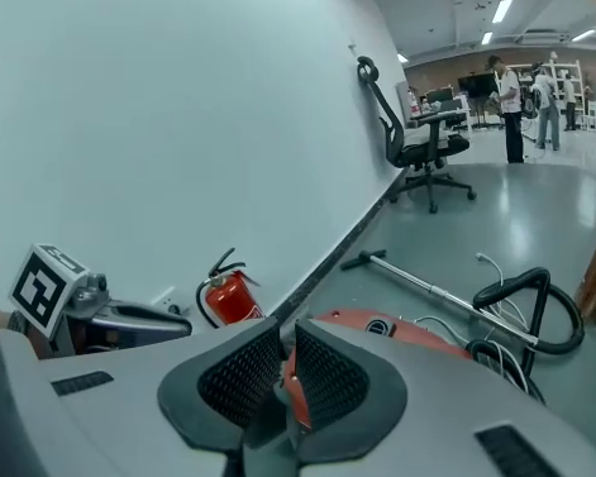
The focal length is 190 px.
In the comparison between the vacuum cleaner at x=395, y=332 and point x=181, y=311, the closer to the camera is the vacuum cleaner at x=395, y=332.
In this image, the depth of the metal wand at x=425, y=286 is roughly 67.3cm.
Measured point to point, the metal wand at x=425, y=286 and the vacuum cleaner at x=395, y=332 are 55.9cm apart.
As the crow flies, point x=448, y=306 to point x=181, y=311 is 95.5cm.
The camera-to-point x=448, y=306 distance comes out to 62.3cm.
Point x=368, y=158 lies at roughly 127.0cm from the camera.
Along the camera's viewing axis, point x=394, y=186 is 160.9cm out.
